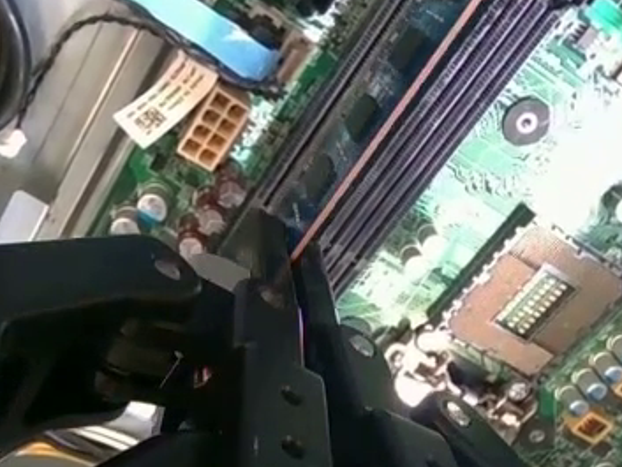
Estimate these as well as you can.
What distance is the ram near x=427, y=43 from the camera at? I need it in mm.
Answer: Its depth is about 166 millimetres.
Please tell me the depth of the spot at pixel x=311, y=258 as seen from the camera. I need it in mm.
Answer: Approximately 149 millimetres.
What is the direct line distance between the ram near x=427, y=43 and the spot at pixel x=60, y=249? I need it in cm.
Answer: Looks like 10.3 centimetres.
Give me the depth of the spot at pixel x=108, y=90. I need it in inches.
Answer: 7.1 inches, roughly.
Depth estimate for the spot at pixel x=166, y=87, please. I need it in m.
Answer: It's 0.163 metres away.
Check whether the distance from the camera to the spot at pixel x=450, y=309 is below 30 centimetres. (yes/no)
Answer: yes
